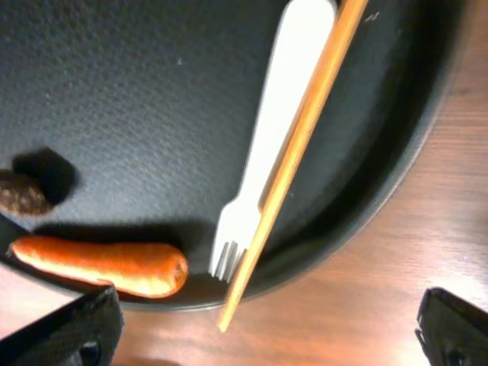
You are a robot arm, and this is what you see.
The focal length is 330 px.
The shallow black tray located at column 106, row 89 sideways from the fingers: how far?
90 millimetres left

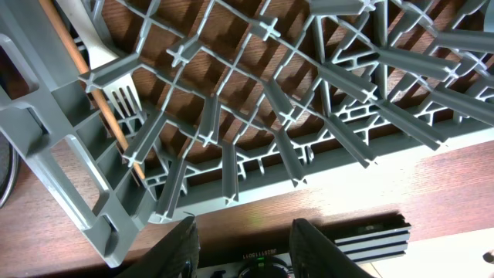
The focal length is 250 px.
The cream fork located at column 120, row 89 sideways from the fingers: how far?
106 millimetres left

